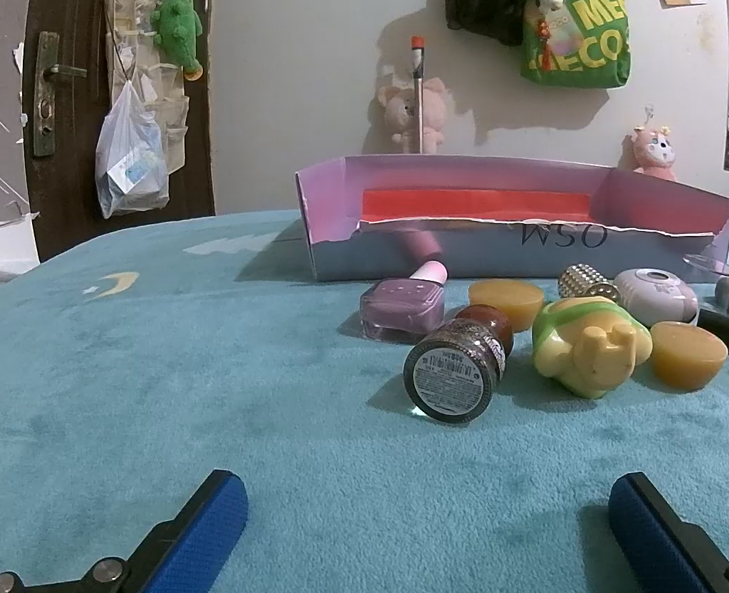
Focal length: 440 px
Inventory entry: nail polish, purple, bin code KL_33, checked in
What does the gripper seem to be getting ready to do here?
Pick up small items

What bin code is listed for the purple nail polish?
KL_33

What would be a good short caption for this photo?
Small trinkets beside an open box

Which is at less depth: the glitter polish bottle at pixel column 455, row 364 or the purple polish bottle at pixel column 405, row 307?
The glitter polish bottle is in front.

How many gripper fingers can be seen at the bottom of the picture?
There are two gripper fingers.

